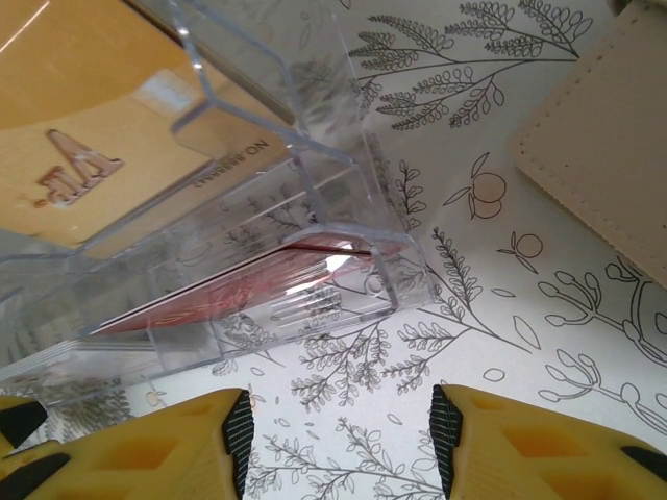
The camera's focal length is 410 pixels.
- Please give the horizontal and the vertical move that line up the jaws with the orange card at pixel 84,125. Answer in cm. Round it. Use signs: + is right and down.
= (-5, -6)
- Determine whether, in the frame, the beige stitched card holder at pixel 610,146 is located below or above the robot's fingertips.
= above
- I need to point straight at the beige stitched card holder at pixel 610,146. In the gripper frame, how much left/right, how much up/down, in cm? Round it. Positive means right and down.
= (+7, -5)
